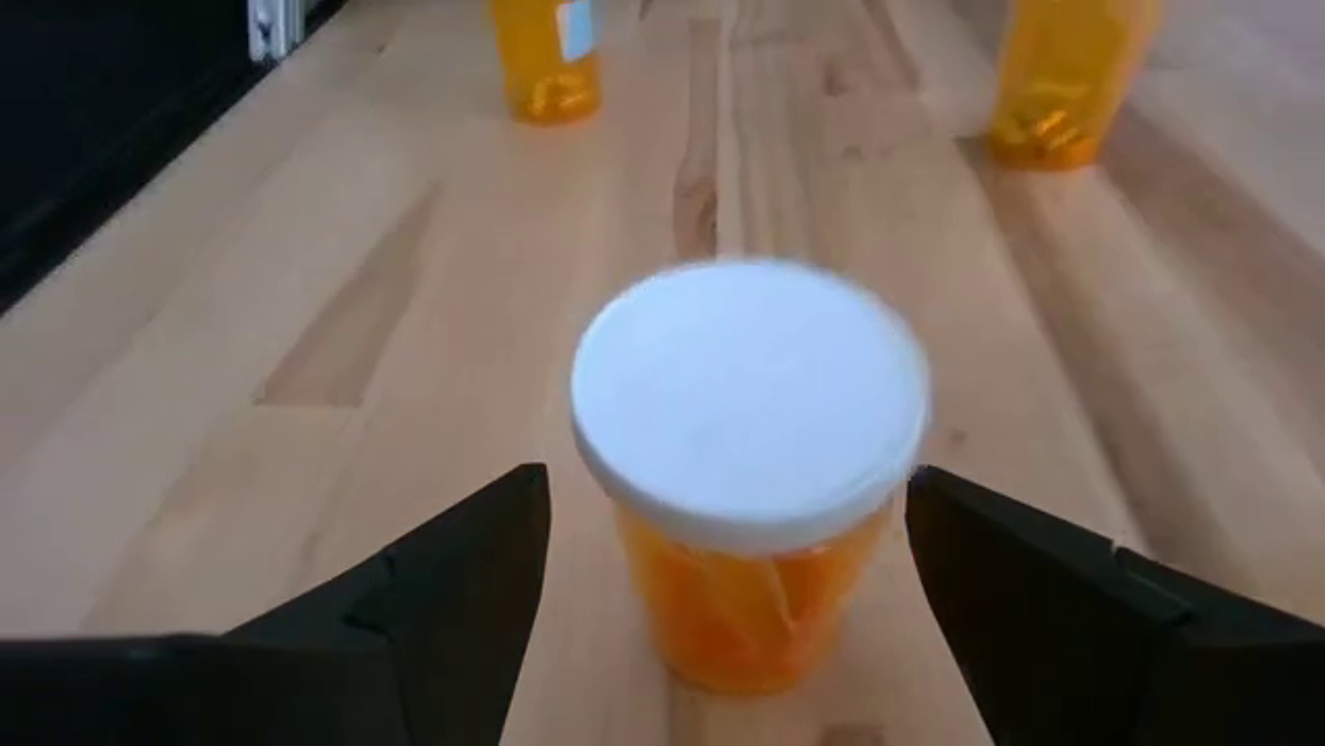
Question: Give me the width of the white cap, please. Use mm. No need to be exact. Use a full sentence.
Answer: The estimated width of the white cap is 43 mm.

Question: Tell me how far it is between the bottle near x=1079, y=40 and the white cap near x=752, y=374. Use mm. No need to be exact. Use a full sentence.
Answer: A straight line from the bottle near x=1079, y=40 to the white cap near x=752, y=374 would be 192 mm long.

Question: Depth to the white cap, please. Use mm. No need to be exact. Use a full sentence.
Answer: From the viewpoint of this photo, the white cap is 84 mm away.

